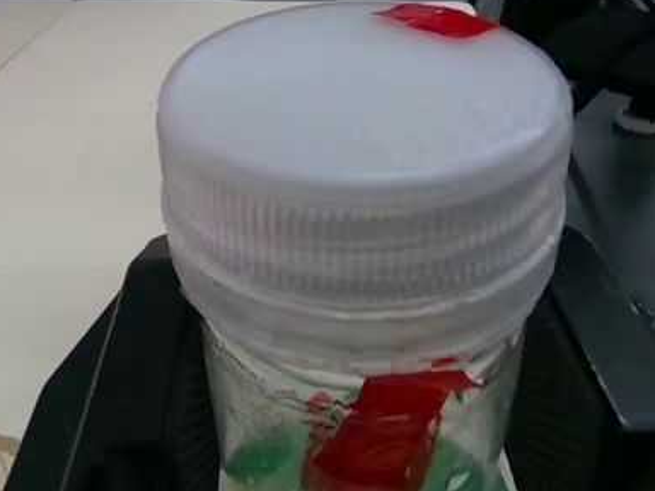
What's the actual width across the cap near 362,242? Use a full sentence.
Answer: From the image, the width of the cap near 362,242 is estimated at 3.5 cm.
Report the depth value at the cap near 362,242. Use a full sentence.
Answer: The z-distance from the camera to the cap near 362,242 is 5.2 cm.
